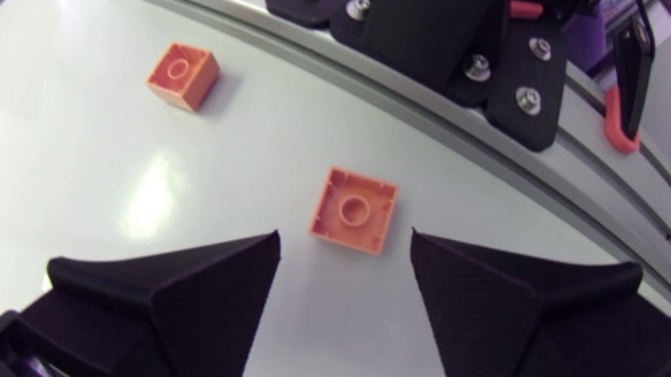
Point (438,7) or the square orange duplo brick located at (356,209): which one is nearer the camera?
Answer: The nearer one is point (438,7).
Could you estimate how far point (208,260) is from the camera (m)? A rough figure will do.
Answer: Point (208,260) sits about 0.07 m away.
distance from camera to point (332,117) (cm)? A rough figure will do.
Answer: Approximately 16 cm.
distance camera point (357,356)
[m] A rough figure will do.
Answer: Depth: 0.14 m.
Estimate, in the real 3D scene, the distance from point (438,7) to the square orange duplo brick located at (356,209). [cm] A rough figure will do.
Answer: They're about 9 cm apart.
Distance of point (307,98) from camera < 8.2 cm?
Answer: No
